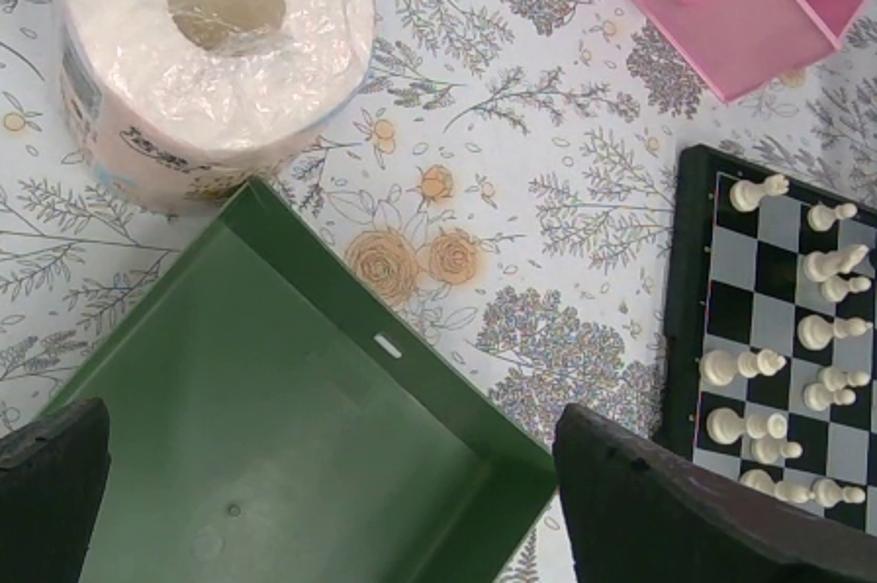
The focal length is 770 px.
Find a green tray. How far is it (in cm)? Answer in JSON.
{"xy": [318, 499], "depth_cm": 35.1}
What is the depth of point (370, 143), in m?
0.384
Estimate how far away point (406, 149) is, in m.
0.391
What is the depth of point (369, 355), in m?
0.366
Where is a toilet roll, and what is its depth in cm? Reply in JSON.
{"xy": [218, 4], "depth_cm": 25.5}
